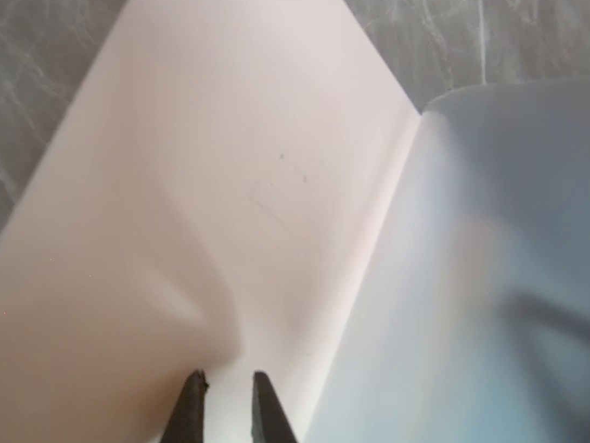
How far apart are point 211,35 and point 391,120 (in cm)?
11.0

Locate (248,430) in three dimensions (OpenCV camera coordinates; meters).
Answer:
(-0.022, 0.084, 0.165)

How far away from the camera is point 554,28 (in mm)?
308

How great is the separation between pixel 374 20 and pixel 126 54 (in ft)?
0.428

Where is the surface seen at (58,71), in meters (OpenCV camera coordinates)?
(-0.078, -0.046, 0.105)

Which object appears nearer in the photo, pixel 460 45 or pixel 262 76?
pixel 262 76

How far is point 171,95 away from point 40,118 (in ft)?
0.150

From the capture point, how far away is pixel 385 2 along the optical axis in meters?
0.194

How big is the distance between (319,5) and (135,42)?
0.298 feet

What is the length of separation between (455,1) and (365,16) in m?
0.079

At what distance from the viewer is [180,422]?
0.077 metres

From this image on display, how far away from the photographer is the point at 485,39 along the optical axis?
252 mm

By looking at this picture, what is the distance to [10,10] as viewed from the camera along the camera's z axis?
0.095 meters

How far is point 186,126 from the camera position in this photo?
0.134 metres

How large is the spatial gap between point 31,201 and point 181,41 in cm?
7.6

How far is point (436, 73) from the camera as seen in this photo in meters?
0.225

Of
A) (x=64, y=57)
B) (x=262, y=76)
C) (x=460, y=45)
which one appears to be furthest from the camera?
(x=460, y=45)

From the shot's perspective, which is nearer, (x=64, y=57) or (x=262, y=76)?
(x=64, y=57)

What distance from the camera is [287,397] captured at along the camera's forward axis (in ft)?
0.584

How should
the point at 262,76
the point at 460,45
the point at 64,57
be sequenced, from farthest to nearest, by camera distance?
the point at 460,45 > the point at 262,76 > the point at 64,57

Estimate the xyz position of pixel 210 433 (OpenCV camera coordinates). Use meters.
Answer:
(-0.036, 0.081, 0.154)

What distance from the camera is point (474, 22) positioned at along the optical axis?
0.802ft
